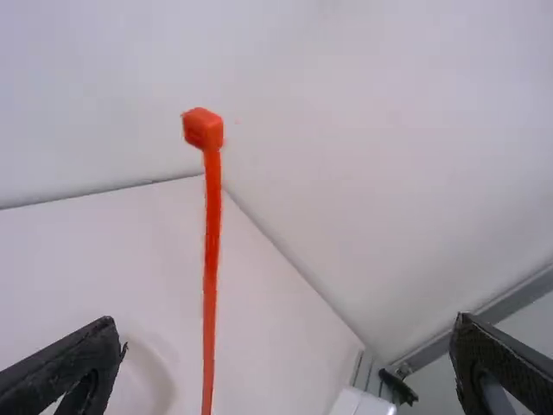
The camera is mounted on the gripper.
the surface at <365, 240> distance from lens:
896 mm.
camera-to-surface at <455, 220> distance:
803 mm.
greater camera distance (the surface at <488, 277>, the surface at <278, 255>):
The surface at <278, 255>.
